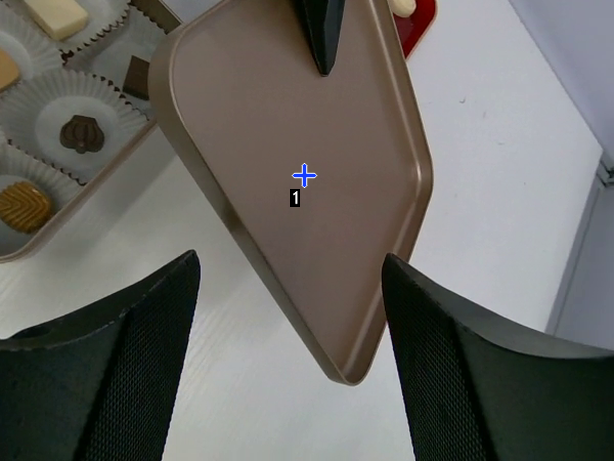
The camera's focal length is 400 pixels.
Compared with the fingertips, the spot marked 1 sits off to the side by 6 mm to the right.
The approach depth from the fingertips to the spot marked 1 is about 51 mm.
